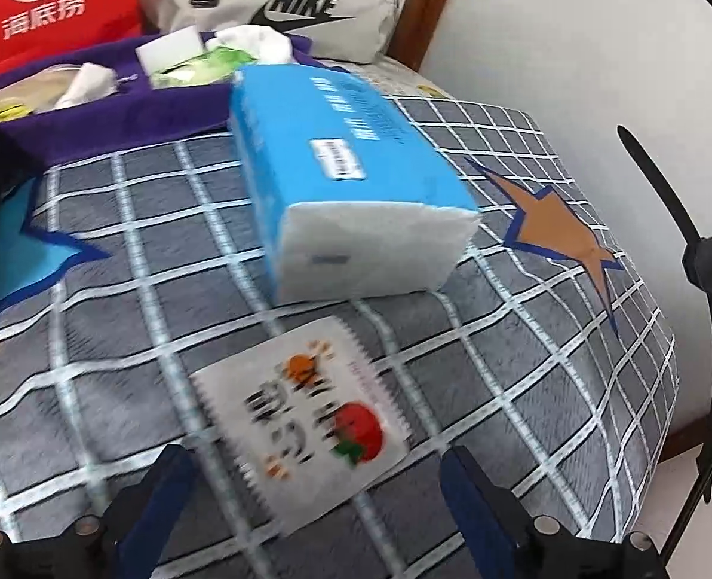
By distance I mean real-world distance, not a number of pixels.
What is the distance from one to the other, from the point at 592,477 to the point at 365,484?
12.7cm

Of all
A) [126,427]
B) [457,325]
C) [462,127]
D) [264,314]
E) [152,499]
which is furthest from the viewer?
[462,127]

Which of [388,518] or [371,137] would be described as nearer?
[388,518]

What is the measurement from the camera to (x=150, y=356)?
0.390 ft

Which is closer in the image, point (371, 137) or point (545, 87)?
point (371, 137)

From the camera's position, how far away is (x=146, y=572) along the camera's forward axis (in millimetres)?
54

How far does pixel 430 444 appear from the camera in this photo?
0.449 ft

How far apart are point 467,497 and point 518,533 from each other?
2.2 centimetres

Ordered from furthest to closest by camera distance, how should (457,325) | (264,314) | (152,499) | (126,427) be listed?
(457,325) → (264,314) → (126,427) → (152,499)

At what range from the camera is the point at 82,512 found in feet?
0.250

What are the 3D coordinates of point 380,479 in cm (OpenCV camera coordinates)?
(1.0, 6.9, 12.1)

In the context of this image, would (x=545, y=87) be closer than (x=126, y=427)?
No

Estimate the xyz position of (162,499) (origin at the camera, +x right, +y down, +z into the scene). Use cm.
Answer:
(-4.7, 5.0, 7.0)

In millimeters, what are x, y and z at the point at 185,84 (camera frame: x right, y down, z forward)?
(-116, -156, 217)

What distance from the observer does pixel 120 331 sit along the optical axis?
122 mm

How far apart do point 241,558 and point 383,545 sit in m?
0.050

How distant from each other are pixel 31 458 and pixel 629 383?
1.135ft

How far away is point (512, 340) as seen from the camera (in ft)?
0.599

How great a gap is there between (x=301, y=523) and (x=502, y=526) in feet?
0.225

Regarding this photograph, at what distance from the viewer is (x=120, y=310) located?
0.128 meters

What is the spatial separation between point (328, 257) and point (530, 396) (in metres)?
0.119

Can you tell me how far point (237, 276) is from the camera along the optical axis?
0.523 ft

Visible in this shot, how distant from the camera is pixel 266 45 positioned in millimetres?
254
